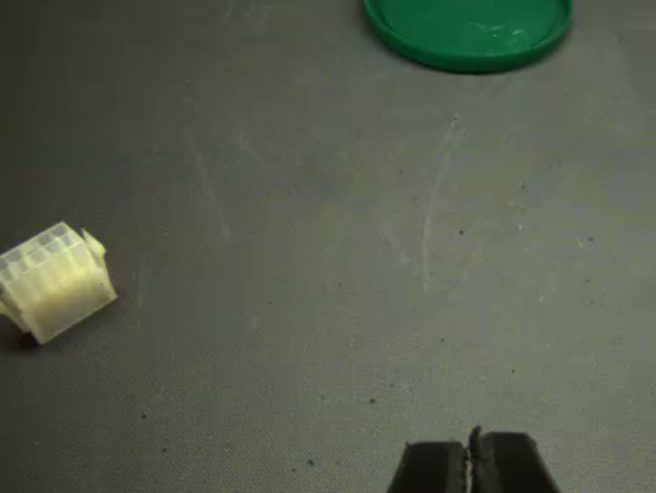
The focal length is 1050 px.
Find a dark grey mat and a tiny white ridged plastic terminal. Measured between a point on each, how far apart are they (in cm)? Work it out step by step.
Dark grey mat: pixel (341, 292), depth: about 33.7 cm
Tiny white ridged plastic terminal: pixel (49, 282), depth: about 30.5 cm
Offset across the image: about 8.0 cm
Depth offset = 33.7 - 30.5 = 3.2 cm
Total distance = sqrt(offset across the image^2 + depth offset^2) = sqrt(8.0^2 + 3.2^2) = 8.6 cm
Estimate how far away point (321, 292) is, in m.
0.336
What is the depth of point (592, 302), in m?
0.344
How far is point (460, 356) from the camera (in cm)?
32.6
